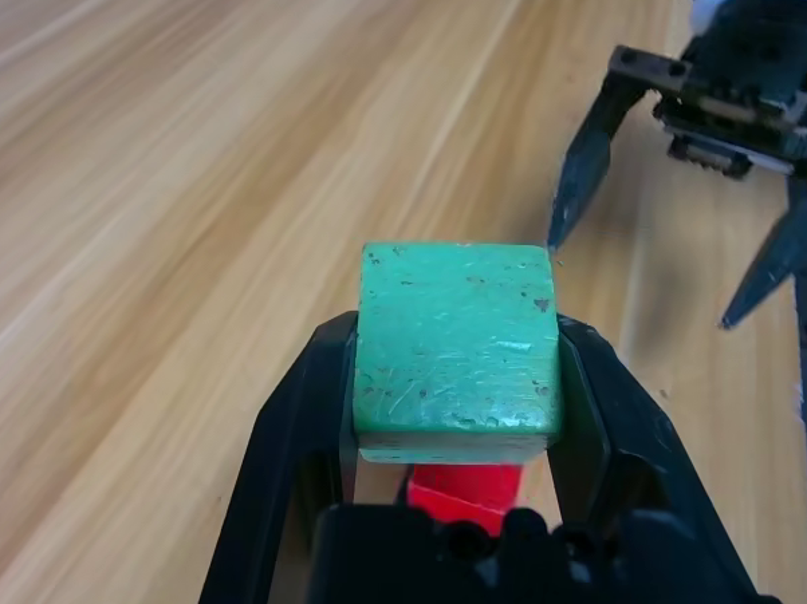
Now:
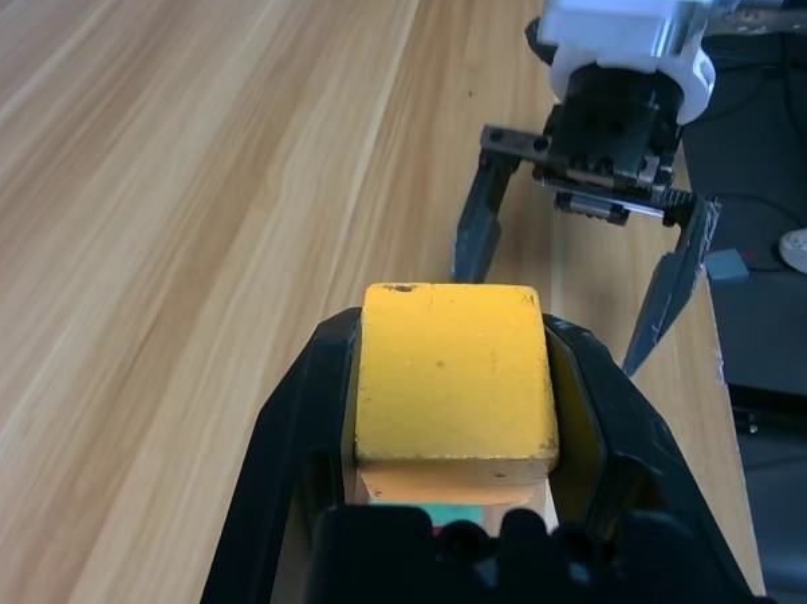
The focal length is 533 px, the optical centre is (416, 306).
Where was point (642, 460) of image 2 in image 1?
on the gripper
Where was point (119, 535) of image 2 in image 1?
[132, 432]
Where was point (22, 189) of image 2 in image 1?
[96, 80]
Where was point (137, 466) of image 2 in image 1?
[163, 368]
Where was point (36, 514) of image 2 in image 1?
[50, 394]
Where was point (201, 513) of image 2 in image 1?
[222, 429]
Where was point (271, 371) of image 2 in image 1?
[320, 303]
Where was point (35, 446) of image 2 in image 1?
[61, 326]
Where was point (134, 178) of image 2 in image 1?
[211, 92]
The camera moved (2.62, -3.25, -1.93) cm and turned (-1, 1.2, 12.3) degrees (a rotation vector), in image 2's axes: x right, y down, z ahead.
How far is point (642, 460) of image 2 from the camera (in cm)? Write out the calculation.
Match in image 1: it moves with the camera, so can't triangulate
Estimated depth ≈ 7.4 cm
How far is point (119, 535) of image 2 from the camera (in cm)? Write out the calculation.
Match in image 1: (132, 432)
Lens distortion: small
With the camera's turn undone = (132, 432) rotated by (1, -1.2, -12.3) degrees = (152, 483)
Disparity in y = 483 − 535 = -52 px
Pixels from centre = 483 − 306 = 177 px
Depth = (focal length × move down − pixels from centre × move ahead) / disparity = (533 × (-3.25) − 177 × (-1.93)) / (-52) = (-1732.25 − (-341.61)) / (-52) = -1390.64 / (-52) = 26.7 cm
